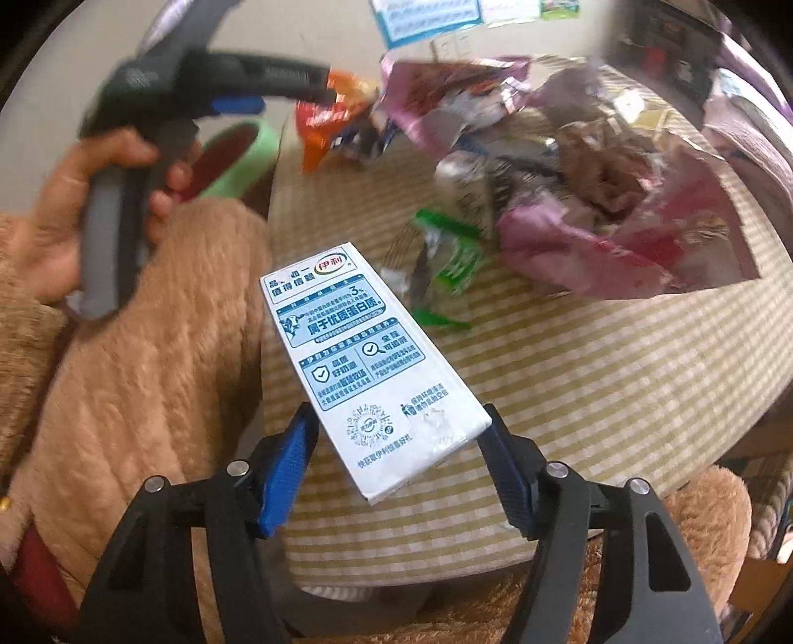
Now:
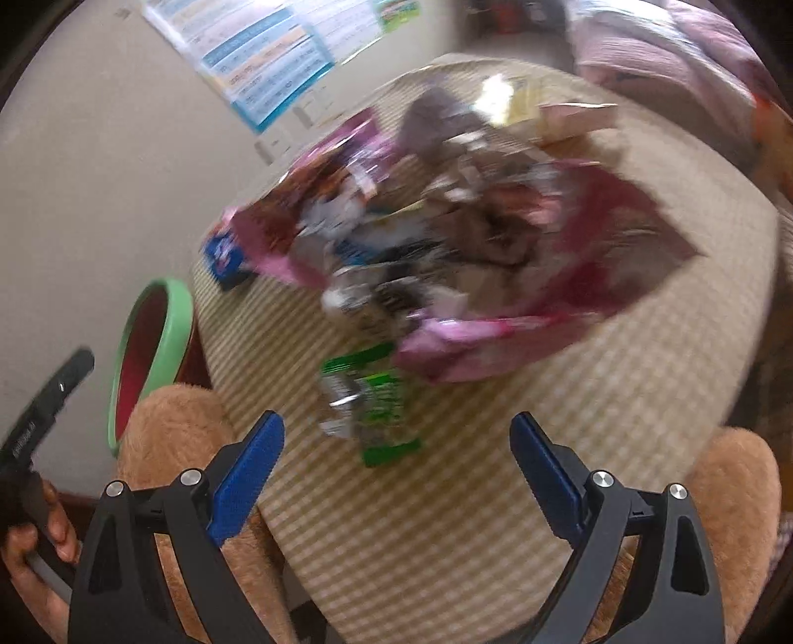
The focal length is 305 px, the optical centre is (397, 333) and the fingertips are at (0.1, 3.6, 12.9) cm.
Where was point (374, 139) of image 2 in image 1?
[522, 80]
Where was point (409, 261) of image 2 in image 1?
[529, 169]
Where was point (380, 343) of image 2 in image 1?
[471, 227]
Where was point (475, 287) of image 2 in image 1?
[575, 213]
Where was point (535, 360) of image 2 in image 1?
[599, 299]
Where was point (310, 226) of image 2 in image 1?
[453, 105]
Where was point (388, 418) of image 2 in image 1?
[453, 286]
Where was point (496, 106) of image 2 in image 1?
[630, 109]
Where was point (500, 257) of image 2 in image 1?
[602, 202]
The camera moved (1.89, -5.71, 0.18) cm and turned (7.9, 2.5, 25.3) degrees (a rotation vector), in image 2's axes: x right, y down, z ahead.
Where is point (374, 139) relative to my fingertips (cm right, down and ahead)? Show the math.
In image 1: (522, 80)
Lens distortion: too large to triangulate
Estimated depth ~ 18.6 cm
Right of the camera ~ -1.6 cm
Down from the camera ~ -13.8 cm
From the fingertips = (right, down, depth) - fingertips = (-1.6, -13.8, 18.6) - (0.1, 3.6, 12.9) = (-1.7, -17.4, 5.7) cm
If I closed now, would that point be between the fingertips? no
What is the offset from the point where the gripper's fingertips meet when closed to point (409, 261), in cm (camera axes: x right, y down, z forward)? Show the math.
In image 1: (529, 169)
Lens distortion: too large to triangulate
Estimated depth ~ 16.1 cm
Right of the camera = (x - centre x) * depth / focal length = (409 - 397) * 16.1 / 305 = 0.6 cm
Down from the camera = (y - centre y) * depth / focal length = (261 - 333) * 16.1 / 305 = -3.8 cm
From the fingertips = (right, down, depth) - fingertips = (0.6, -3.8, 16.1) - (0.1, 3.6, 12.9) = (0.5, -7.4, 3.2) cm
If I closed now, would that point be between the fingertips? no
